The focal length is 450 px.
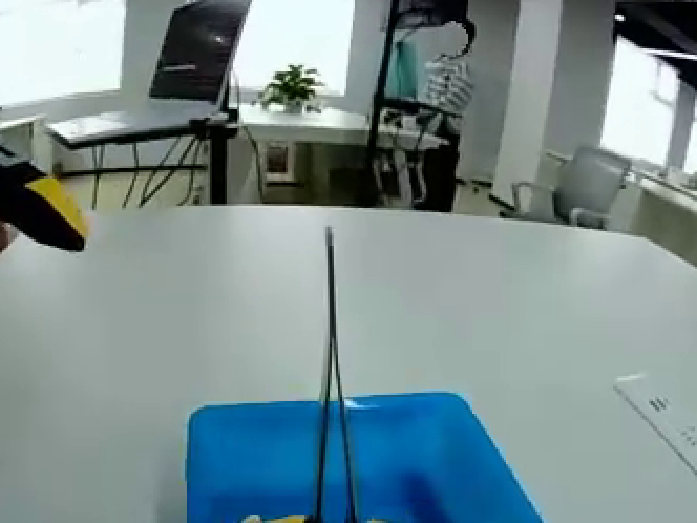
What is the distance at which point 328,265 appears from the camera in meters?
0.427

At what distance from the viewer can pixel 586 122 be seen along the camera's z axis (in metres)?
3.760

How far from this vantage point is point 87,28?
3.391m

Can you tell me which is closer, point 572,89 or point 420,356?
point 420,356

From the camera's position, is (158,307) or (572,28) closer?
(158,307)

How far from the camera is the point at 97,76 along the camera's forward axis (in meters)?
3.615

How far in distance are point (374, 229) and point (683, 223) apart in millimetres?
3044

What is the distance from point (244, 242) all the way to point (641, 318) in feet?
1.546

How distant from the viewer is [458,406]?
0.187 m

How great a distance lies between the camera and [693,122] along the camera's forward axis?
452.9cm

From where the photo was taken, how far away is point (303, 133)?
2045mm

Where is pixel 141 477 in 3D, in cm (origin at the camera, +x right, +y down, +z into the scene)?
(-10.2, 10.3, 18.1)

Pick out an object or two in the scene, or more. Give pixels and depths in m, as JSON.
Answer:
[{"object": "tweezers", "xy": [328, 356], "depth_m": 0.291}, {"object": "container", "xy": [454, 482], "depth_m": 0.178}]

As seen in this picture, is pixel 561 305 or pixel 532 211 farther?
pixel 532 211

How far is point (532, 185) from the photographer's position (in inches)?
100.21

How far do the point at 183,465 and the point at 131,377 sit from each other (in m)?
0.085

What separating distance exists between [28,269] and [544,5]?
4565 millimetres

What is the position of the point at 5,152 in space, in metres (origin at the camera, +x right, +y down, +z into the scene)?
(-0.186, -0.068, 0.185)
